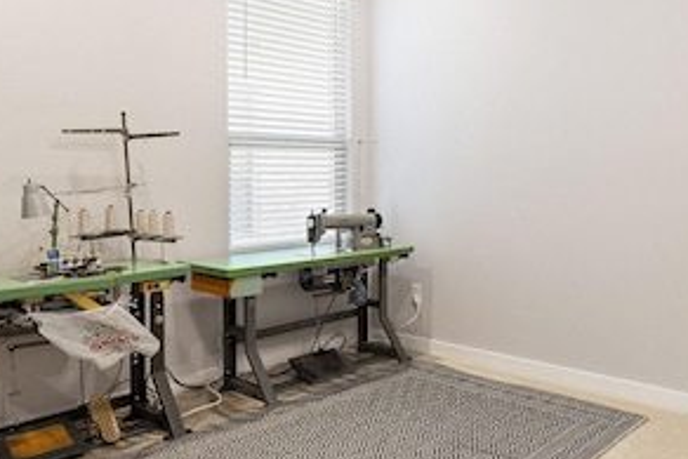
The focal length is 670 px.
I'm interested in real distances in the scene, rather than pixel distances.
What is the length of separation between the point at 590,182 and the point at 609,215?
207 mm

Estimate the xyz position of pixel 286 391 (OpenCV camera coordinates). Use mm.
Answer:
(-265, 860, 3820)

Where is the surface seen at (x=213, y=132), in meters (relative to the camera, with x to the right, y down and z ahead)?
(-0.68, -0.55, 3.94)

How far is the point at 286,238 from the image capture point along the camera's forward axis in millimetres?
4370

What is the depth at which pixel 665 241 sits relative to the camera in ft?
10.0

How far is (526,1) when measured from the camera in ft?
11.8

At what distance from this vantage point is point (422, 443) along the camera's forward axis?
2.96 m

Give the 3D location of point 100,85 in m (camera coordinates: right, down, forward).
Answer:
(-1.13, -0.71, 3.54)

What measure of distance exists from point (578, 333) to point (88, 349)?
230 centimetres

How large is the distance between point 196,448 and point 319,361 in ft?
3.74

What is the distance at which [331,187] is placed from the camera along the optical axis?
457 centimetres

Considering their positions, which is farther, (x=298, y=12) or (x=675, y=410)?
(x=298, y=12)

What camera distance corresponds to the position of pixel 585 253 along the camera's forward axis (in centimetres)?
343

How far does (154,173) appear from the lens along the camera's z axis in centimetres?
376

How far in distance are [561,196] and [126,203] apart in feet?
7.37

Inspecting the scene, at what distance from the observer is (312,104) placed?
14.4ft

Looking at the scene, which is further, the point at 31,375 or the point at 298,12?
the point at 298,12

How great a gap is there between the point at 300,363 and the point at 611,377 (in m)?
1.78

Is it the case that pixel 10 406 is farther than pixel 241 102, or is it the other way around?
pixel 241 102

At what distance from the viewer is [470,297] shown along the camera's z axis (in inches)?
161

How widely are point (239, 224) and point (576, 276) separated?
1.98 m
